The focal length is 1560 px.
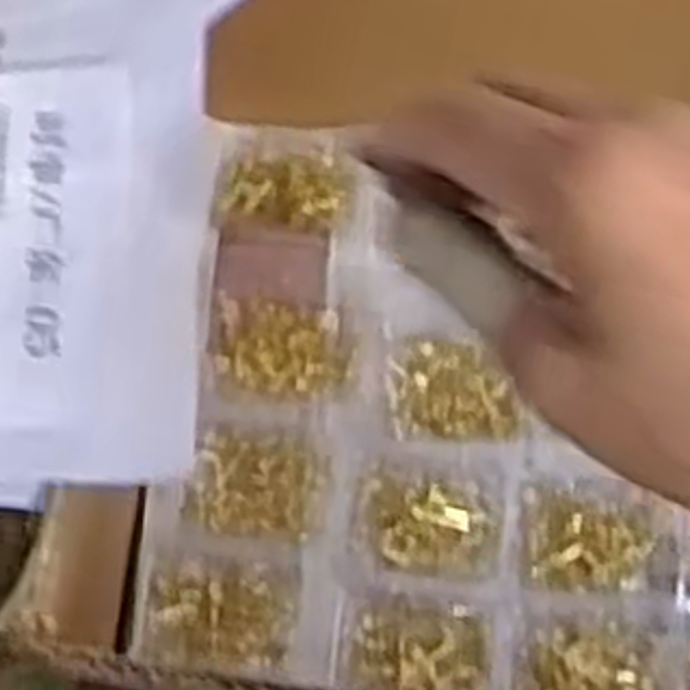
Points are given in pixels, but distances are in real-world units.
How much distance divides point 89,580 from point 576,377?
520mm

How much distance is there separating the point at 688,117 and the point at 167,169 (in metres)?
0.180

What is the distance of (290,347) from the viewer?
809 mm

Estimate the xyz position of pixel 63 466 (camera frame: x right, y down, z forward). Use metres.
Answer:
(-0.082, 0.035, 0.454)

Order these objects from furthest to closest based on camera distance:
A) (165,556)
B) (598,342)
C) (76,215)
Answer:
(165,556) → (76,215) → (598,342)

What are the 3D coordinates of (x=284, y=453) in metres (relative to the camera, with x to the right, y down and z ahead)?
(-0.031, 0.055, 0.795)

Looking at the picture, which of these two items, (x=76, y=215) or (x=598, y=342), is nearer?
(x=598, y=342)

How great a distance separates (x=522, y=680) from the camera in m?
0.775

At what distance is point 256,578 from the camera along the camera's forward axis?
2.553 feet

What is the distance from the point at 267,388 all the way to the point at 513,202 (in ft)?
1.624

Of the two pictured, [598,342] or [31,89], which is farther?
[31,89]

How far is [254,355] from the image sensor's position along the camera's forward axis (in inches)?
31.90

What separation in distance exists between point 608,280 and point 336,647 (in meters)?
0.496

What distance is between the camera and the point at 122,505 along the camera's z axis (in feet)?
2.586

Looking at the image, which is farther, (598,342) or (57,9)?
(57,9)

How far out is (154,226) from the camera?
17.63 inches

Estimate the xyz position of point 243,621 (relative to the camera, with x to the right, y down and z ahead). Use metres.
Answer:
(-0.050, 0.136, 0.769)

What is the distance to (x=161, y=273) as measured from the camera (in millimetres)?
449

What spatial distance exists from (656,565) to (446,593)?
114mm

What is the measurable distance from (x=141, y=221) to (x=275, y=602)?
1.200ft

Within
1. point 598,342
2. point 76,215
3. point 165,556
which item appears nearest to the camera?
point 598,342

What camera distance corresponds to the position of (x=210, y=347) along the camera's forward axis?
813mm

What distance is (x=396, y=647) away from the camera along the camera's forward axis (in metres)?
0.773
